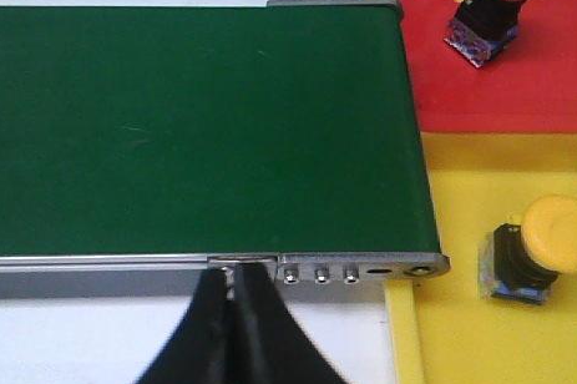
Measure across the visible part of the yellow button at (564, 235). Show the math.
Actual size ≈ 3.6 cm
Edge pixels: (564, 196), (564, 272)
Size in the image = 272 - 196 = 76 px
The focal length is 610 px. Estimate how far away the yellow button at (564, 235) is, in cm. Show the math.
Distance from the camera = focal length × actual size / size in the image = 610 × 3.6 / 76 = 28.9 cm
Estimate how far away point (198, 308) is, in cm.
9.5
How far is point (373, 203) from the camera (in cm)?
29.8
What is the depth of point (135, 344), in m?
0.335
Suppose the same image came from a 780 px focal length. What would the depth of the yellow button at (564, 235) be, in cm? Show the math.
Distance from the camera = focal length × actual size / size in the image = 780 × 3.6 / 76 = 36.9 cm
